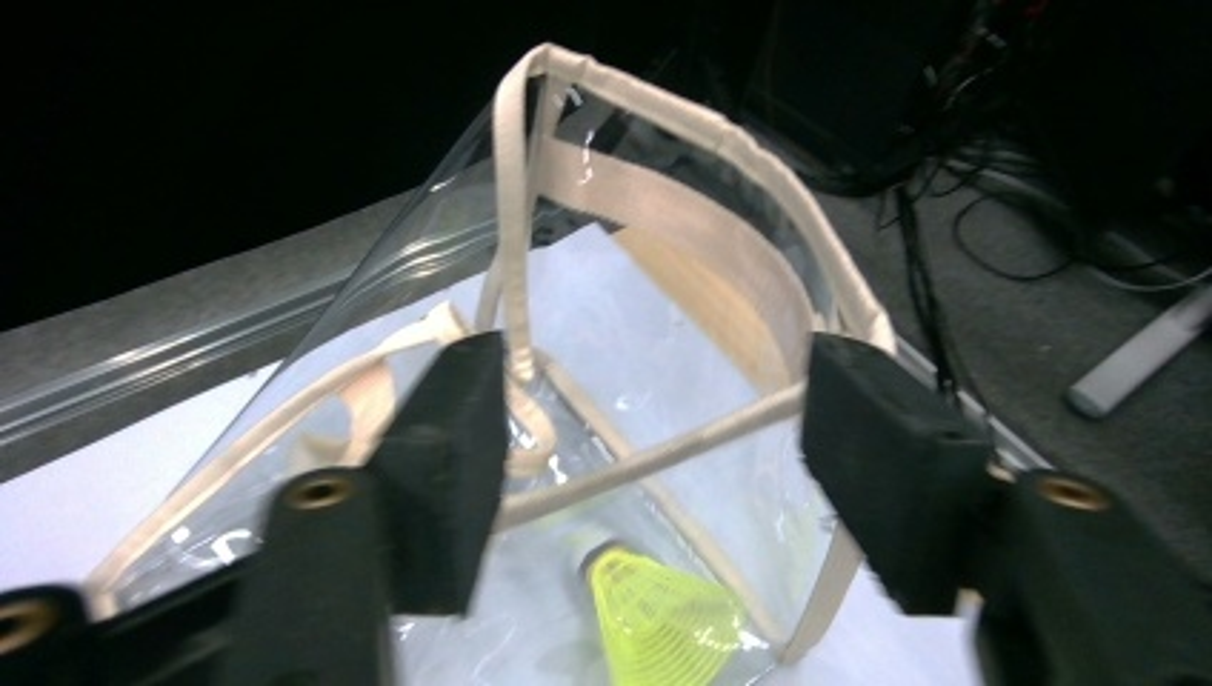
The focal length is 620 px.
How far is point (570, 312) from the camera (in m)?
0.40
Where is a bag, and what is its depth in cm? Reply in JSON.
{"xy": [687, 235], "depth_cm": 24.8}
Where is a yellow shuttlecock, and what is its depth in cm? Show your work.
Pixel: (670, 615)
Endpoints: (598, 615), (741, 615)
Size in the image = 741 - 598 = 143 px
Real size ~ 6.8 cm
Depth = focal length * real size / size in the image = 620 * 6.8 / 143 = 29.5 cm
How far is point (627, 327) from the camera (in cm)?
39.6
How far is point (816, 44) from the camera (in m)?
1.41
